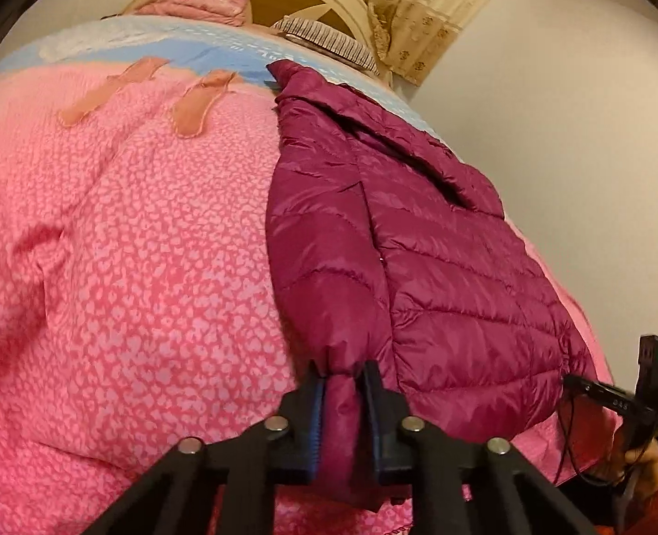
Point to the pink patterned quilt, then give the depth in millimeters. (130, 255), 101 millimetres
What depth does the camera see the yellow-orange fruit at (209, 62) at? I don't see any yellow-orange fruit in this image.
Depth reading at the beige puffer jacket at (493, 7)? I don't see the beige puffer jacket anywhere in the frame.
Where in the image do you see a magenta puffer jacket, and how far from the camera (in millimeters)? (431, 263), 175 millimetres
